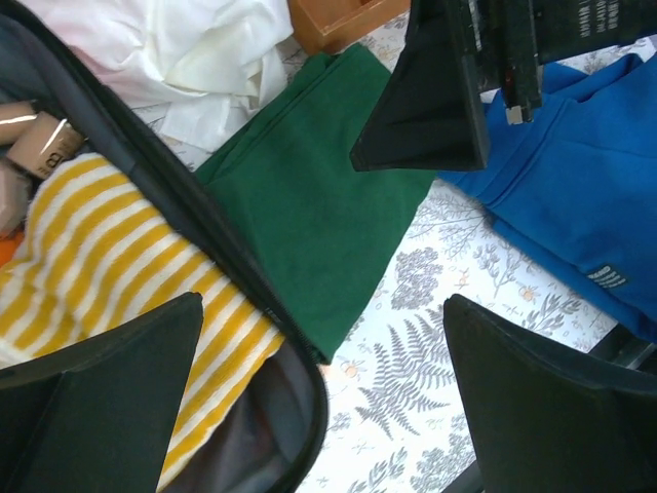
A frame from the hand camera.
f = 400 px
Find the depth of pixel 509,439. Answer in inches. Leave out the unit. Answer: 3.8
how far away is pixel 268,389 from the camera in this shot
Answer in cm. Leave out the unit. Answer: 30.3
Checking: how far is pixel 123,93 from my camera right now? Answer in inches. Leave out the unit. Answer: 13.7
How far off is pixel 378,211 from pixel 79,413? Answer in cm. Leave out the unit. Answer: 33.6
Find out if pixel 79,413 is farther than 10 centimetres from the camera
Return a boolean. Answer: false
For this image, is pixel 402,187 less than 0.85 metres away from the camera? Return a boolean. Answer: true
